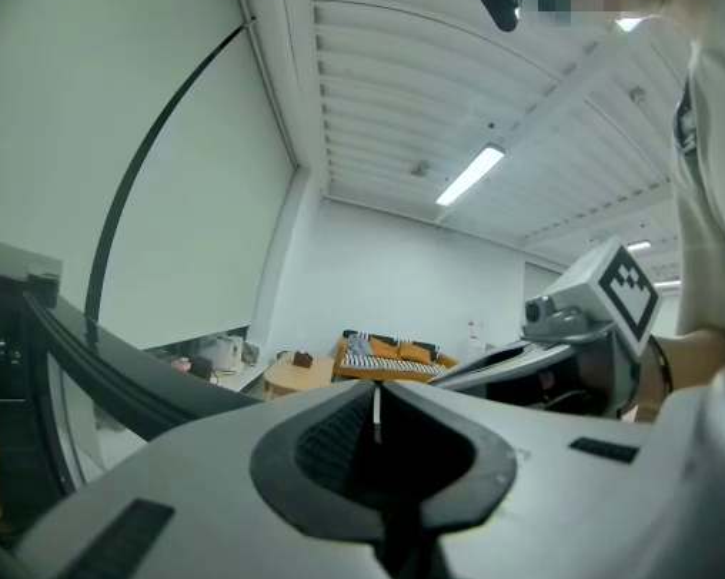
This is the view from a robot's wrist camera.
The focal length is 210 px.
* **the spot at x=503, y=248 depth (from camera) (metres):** 4.0
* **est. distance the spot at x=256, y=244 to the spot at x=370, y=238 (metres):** 2.0
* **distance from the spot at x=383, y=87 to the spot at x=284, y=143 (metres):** 1.2
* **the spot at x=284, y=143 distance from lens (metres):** 1.9
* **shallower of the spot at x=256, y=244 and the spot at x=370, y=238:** spot at x=256, y=244
